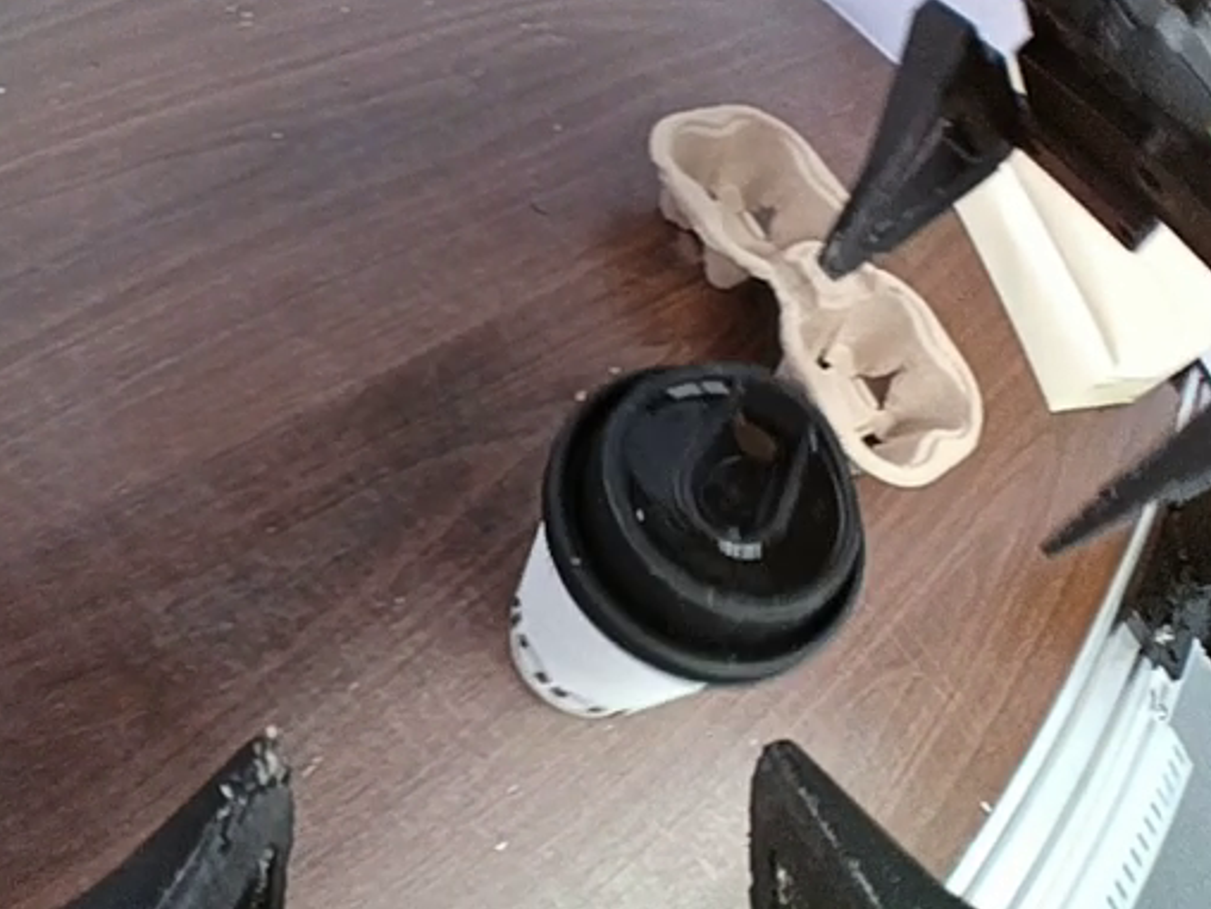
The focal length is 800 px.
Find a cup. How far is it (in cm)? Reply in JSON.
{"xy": [697, 554], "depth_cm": 17.7}
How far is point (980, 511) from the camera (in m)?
0.371
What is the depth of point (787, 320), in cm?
33.6
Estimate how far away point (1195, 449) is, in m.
0.123
